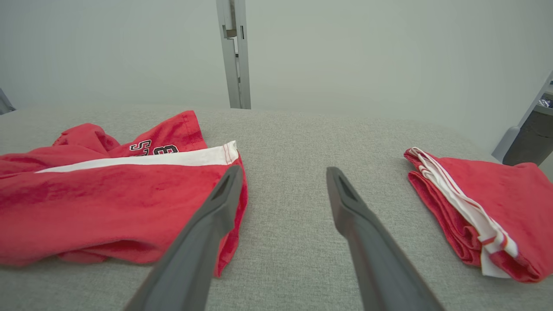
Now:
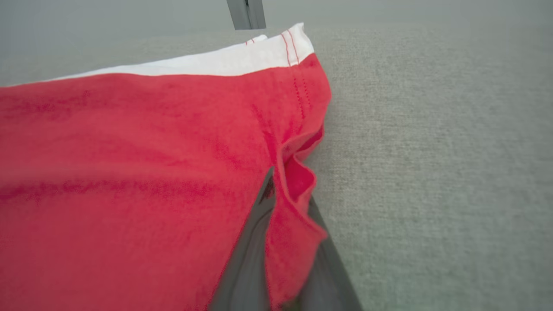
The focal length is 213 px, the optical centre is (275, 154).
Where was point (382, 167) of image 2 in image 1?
[289, 148]
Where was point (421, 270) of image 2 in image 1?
[294, 166]
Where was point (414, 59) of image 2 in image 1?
[310, 123]
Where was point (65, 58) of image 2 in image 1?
[146, 110]
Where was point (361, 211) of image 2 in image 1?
[280, 156]
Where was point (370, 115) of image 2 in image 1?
[289, 136]
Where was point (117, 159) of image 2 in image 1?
[197, 142]
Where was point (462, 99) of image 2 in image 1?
[322, 134]
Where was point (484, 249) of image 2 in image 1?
[313, 163]
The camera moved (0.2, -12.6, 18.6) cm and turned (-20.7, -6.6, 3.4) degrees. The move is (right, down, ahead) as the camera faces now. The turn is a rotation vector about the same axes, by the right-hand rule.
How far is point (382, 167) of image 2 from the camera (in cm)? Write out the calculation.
Match in image 1: (289, 148)
Lens distortion: small
With the camera's turn undone = (289, 148) rotated by (20.7, 6.6, -3.4) degrees = (314, 64)
Shift in y = 64 - 167 = -103 px
Pixels from centre = 64 - 154 = -90 px
Depth = (focal length * move down - pixels from centre * move ahead) / shift = (213 * (-12.6) - (-90) * 18.6) / (-103) = (-2683.8 - (-1674)) / (-103) = -1009.8 / (-103) = 9.8 cm
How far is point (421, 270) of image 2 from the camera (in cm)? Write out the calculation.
Match in image 1: (294, 166)
Lens distortion: small
With the camera's turn undone = (294, 166) rotated by (20.7, 6.6, -3.4) degrees = (319, 84)
Shift in y = 84 - 270 = -186 px
Pixels from centre = 84 - 154 = -70 px
Depth = (focal length * move down - pixels from centre * move ahead) / shift = (213 * (-12.6) - (-70) * 18.6) / (-186) = (-2683.8 - (-1302)) / (-186) = -1381.8 / (-186) = 7.4 cm
